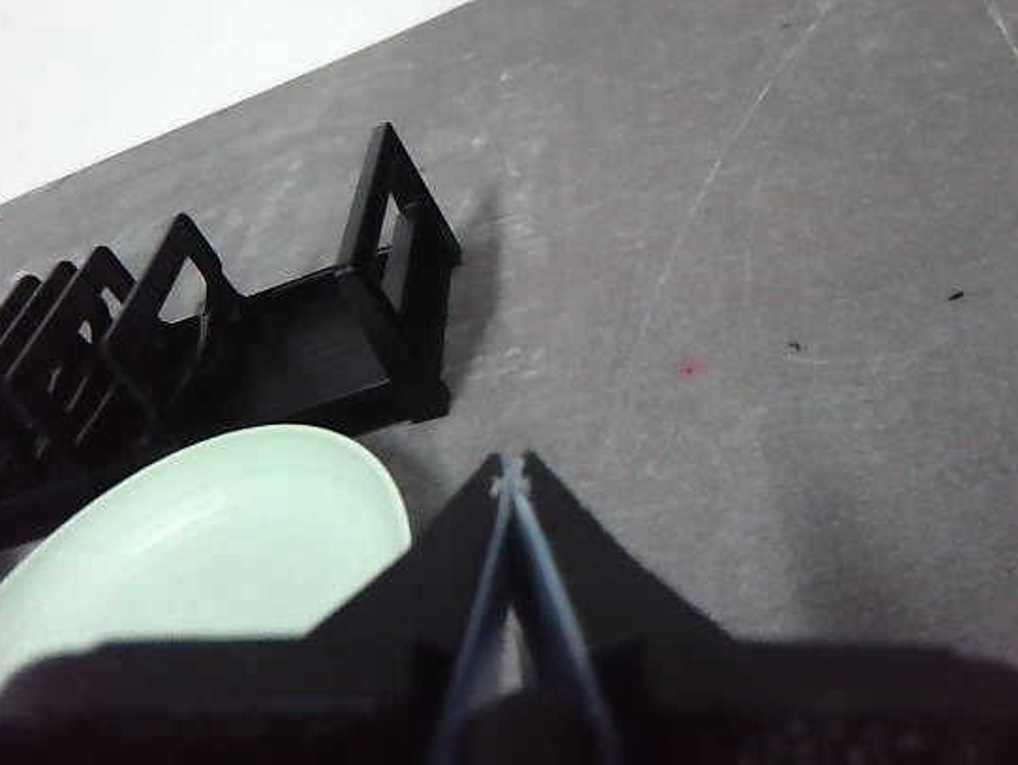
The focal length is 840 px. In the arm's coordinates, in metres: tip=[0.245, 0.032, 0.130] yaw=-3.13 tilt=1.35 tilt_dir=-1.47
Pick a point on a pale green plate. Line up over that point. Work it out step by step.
Pale green plate: at (245, 534)
Where the gripper would land: below the image
Offset right in the image ≈ -0.153 m
Offset up in the image ≈ 0.125 m
Image right, in the arm's axes = (cos(yaw), sin(yaw)) = (cos(-3.13), sin(-3.13)) = (-1.000, -0.012)
Image up, in the arm's axes = (-sin(yaw), cos(yaw)) = (0.012, -1.000)
Move = offset right × image right + offset up × image up = -0.153 × (-1.000, -0.012) + 0.125 × (0.012, -1.000) = (0.154, -0.123) m
Goal = tip + move = (0.245, 0.032) + (0.154, -0.123) = (0.399, -0.091) m
Distance to move = √(0.154² + (-0.123)²) = 0.197 m
Lined up before moving (within 0.02 m)? 0.197 ≥ 0.02, so no
